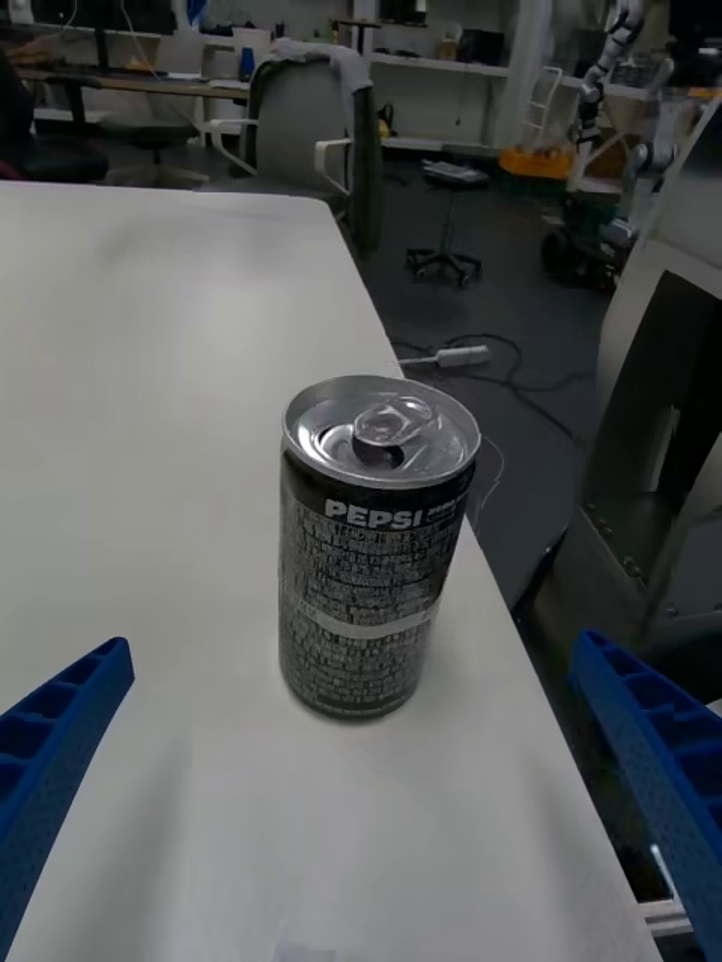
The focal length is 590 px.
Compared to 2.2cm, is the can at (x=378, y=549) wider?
Yes.
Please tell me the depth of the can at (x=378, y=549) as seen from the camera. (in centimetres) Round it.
Somewhere near 15cm.
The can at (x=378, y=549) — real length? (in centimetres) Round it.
It's 11cm long.
